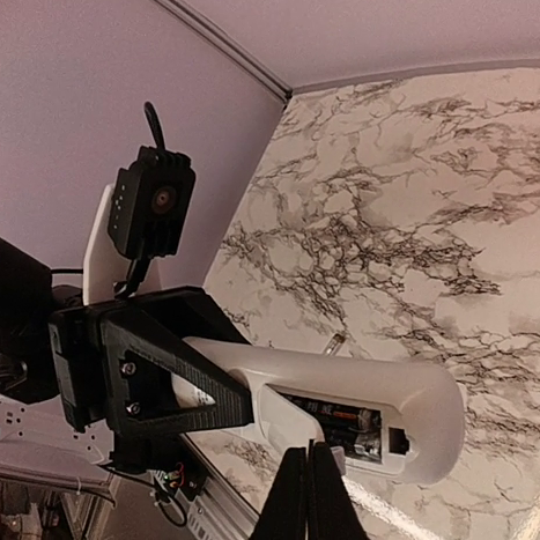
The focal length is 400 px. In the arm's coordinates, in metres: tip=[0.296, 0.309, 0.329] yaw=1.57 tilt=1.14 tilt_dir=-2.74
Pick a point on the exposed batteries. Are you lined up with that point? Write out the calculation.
Exposed batteries: pixel (335, 426)
Spot straight below the gripper: (379, 458)
Offset right in the picture ≈ -0.014 m
Offset up in the picture ≈ 0.012 m
Picture right, in the arm's axes = (cos(yaw), sin(yaw)) = (cos(1.57), sin(1.57)) = (0.001, 1.000)
Picture up, in the arm's axes = (-sin(yaw), cos(yaw)) = (-1.000, 0.001)
Move = offset right · picture right + offset up · picture up = -0.014 · (0.001, 1.000) + 0.012 · (-1.000, 0.001) = (-0.012, -0.014) m
Target = tip + move = (0.296, 0.309) + (-0.012, -0.014) = (0.284, 0.295) m
Length of the move = √((-0.012)² + (-0.014)²) = 0.018 m
Lined up (within 0.02 m)? 0.018 < 0.02, so yes
